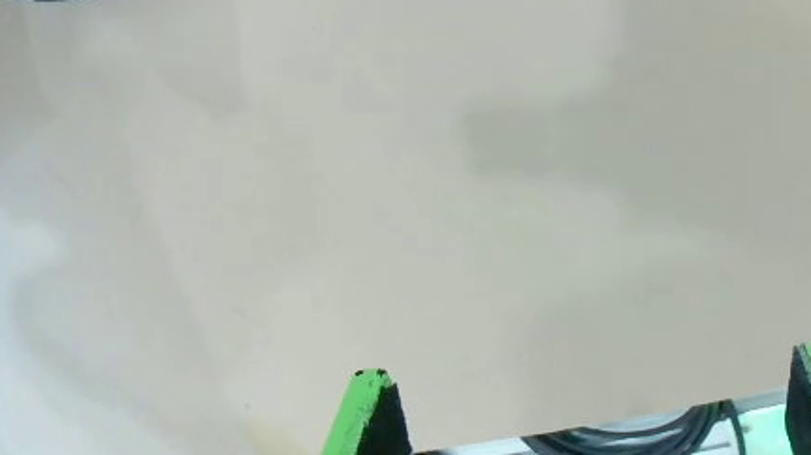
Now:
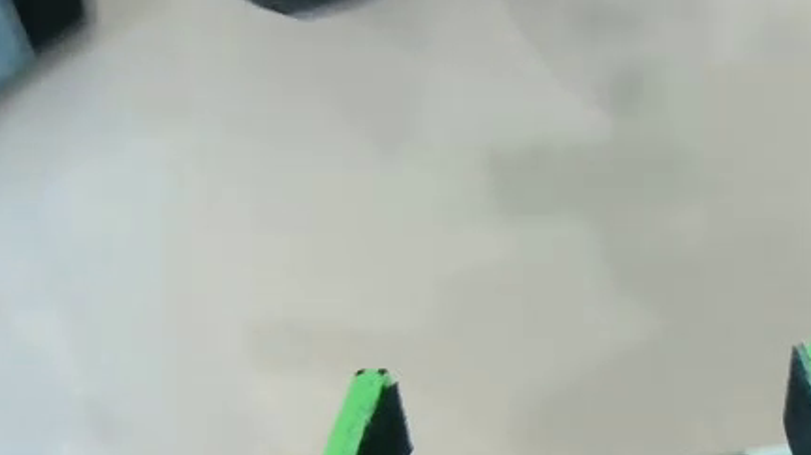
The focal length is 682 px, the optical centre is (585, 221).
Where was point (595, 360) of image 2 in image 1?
[482, 313]
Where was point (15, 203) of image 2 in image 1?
out of view
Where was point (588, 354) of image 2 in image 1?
[472, 308]
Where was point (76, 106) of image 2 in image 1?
out of view
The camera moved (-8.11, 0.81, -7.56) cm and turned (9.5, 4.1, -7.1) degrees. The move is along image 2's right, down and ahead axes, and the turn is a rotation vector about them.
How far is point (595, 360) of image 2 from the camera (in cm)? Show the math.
Match in image 1: (482, 313)
Lens distortion: small
Without the rotation = (482, 313) rotated by (-9.5, -4.1, 7.1) degrees = (408, 416)
Shift in x = 408 − 595 = -187 px
Pixels from centre = 408 − 585 = -177 px
Depth = (focal length × move right − pixels from centre × move ahead) ÷ shift = (682 × (-8.11) − (-177) × (-7.56)) ÷ (-187) = (-5531.02 − 1338.12) ÷ (-187) = -6869.14 ÷ (-187) = 36.7 cm
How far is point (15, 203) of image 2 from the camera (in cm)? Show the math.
Match in image 1: out of view, so can't triangulate
Depth ≈ 38.4 cm
